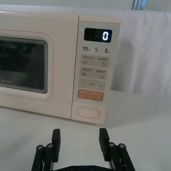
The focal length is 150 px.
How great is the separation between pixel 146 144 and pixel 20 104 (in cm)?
31.6

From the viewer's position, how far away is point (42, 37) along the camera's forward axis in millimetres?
304

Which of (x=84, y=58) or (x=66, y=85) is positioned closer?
(x=84, y=58)

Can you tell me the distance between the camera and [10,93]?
1.199ft

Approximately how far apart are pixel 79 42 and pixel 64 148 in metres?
0.218

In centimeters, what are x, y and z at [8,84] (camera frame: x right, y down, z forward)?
(-19.7, -0.3, 36.3)

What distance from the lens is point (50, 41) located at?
306 mm

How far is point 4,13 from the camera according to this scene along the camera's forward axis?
0.956 ft

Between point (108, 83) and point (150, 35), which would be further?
point (150, 35)

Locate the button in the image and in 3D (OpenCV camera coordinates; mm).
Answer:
(88, 112), at (7, 64, 356)

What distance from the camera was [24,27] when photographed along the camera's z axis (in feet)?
0.983

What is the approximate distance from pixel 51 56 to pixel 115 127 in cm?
23.7

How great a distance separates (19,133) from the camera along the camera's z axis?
32.2 centimetres

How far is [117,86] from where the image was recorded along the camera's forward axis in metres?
0.682

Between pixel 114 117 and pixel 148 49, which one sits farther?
pixel 148 49

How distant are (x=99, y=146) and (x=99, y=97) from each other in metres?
0.105

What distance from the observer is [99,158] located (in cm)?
29.3

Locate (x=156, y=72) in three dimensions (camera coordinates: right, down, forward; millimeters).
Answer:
(291, -55, 635)
